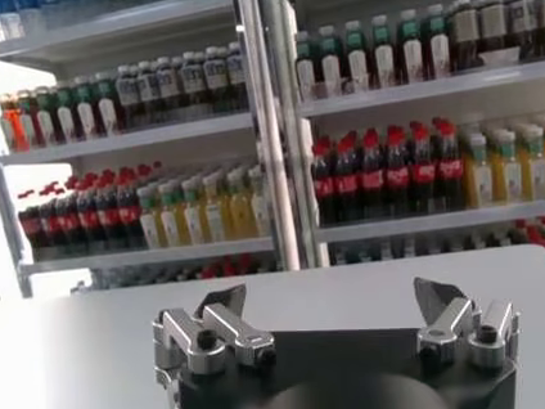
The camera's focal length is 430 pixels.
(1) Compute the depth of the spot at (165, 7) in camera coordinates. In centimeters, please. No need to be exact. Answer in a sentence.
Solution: Seen from the camera, the spot at (165, 7) lies at a depth of 125 cm.
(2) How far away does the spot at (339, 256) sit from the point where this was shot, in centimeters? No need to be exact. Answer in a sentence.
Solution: From where the picture was taken, the spot at (339, 256) is about 134 cm away.
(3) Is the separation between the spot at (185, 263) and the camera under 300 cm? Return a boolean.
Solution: True
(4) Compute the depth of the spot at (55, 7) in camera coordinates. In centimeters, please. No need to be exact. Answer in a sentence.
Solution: The z-distance from the camera to the spot at (55, 7) is 138 cm.
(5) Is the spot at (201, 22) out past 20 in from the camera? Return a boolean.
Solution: True
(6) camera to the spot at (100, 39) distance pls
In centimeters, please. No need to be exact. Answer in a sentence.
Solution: Looking through the camera, the spot at (100, 39) is about 142 cm away.
